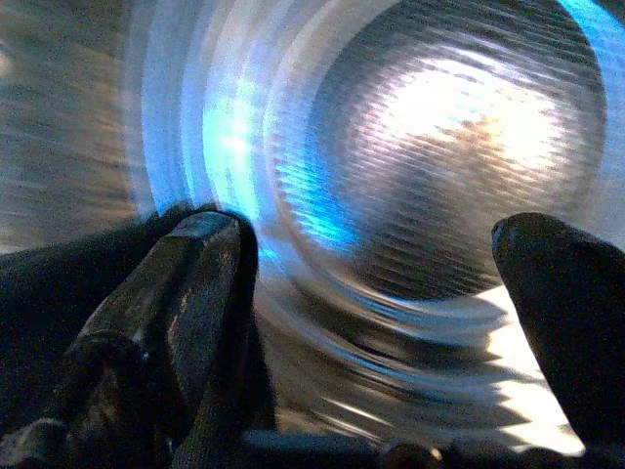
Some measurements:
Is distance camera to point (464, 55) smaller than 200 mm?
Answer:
no
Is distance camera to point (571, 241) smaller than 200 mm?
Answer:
yes
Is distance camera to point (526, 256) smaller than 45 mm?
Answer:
no
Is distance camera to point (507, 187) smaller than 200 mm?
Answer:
no
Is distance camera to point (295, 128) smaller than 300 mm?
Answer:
no
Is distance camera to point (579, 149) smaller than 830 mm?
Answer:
yes
